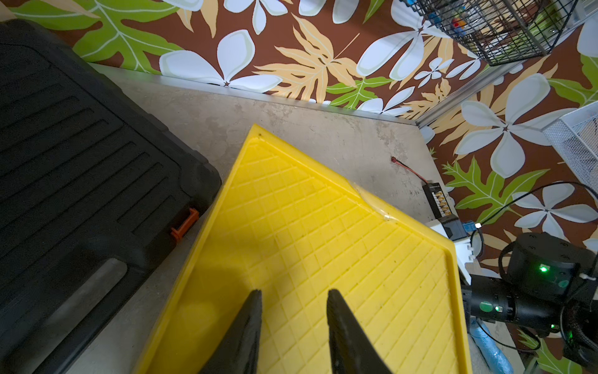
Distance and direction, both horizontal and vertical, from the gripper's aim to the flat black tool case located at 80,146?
left: 211 mm, up: 27 mm
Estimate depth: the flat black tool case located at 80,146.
around 203 mm
